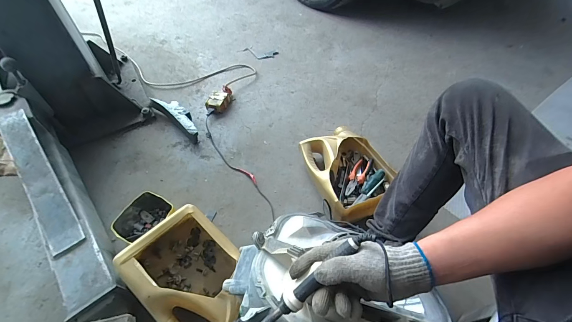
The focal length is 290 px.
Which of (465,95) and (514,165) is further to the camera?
(465,95)

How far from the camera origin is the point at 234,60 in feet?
4.332

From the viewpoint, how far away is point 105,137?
1043 millimetres

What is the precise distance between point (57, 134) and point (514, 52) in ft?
6.097

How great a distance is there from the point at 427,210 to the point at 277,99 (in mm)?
737

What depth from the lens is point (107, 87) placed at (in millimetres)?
1022

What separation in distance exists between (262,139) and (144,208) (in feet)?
1.398

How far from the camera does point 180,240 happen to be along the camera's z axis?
72.4 cm

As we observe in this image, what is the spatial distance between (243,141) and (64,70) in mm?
611

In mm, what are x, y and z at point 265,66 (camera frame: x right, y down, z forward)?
(-90, -419, 1288)

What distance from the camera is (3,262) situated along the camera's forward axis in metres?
0.763

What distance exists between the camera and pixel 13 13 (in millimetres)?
792

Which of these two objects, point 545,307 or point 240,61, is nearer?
point 545,307

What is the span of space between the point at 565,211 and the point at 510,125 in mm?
174

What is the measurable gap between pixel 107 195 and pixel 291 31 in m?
1.137

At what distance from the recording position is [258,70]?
127.1cm

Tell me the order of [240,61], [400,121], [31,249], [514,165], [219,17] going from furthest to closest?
[219,17]
[240,61]
[400,121]
[31,249]
[514,165]

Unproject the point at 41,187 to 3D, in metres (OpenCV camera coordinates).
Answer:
(-0.605, 0.066, 0.718)

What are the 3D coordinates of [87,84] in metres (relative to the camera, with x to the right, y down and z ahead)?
(-0.673, -0.259, 0.988)

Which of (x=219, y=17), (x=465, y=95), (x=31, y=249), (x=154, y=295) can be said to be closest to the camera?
(x=465, y=95)

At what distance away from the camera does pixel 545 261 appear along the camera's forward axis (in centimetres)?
33.2

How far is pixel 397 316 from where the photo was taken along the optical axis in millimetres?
398

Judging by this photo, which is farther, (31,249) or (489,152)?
(31,249)
